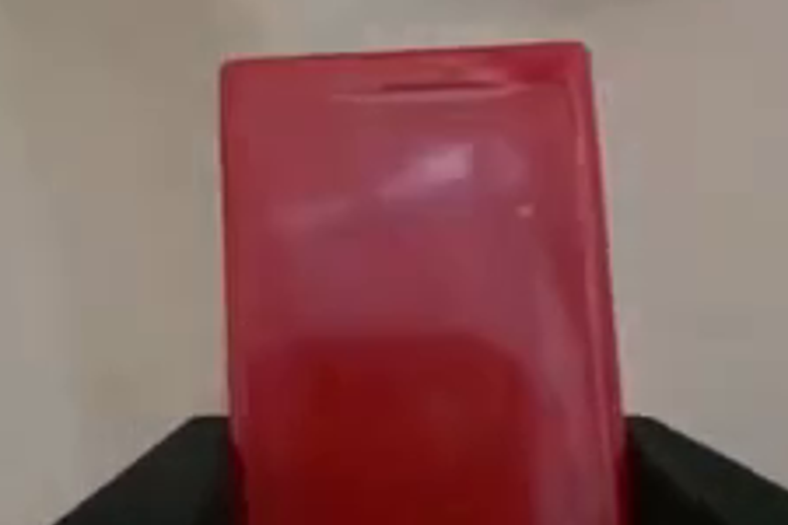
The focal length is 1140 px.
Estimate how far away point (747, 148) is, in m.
0.20
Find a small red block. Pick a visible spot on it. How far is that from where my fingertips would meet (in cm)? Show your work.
Where the fingertips would meet: at (421, 464), depth ≈ 10.9 cm
Small red block: at (432, 404), depth ≈ 9.9 cm
Forward = object depth - fingertip depth = 9.9 - 10.9 = -1.0 cm
Right of the fingertips ≈ 0.0 cm
Down from the fingertips ≈ -0.7 cm
Straight-line distance = sqrt(forward^2 + right^2 + down^2) = sqrt((-1.0)^2 + 0.0^2 + (-0.7)^2) = 1.2 cm
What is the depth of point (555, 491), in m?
0.10
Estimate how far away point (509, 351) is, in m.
0.10
